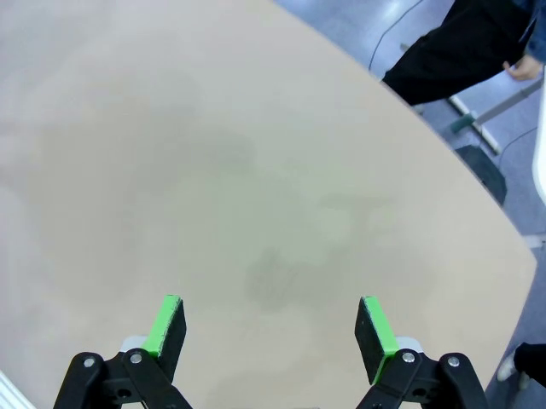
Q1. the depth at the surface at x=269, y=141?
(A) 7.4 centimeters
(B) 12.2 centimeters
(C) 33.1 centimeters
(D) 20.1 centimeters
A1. C

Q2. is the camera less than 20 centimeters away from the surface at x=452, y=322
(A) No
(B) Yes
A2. A

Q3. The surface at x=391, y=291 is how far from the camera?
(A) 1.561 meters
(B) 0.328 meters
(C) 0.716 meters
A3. B

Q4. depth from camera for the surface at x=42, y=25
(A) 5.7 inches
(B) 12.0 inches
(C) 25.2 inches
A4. B

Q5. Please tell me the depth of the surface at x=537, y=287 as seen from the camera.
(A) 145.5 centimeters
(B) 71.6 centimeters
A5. A

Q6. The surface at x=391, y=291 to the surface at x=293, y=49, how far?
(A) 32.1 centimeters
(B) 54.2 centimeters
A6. A

